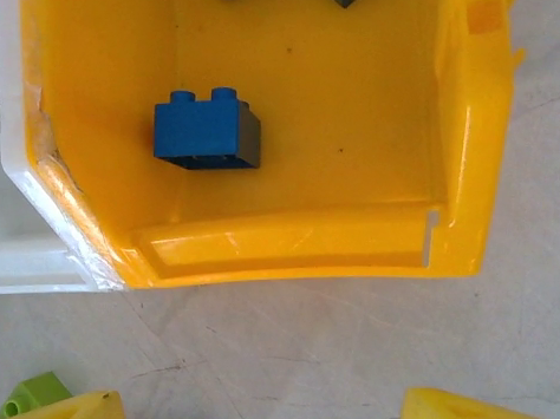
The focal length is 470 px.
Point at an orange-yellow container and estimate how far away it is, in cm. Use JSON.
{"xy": [378, 96], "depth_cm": 17.2}
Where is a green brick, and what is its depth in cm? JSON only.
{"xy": [44, 390], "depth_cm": 20.9}
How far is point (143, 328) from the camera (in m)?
0.206
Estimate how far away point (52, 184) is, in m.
0.130
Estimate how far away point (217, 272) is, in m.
0.156
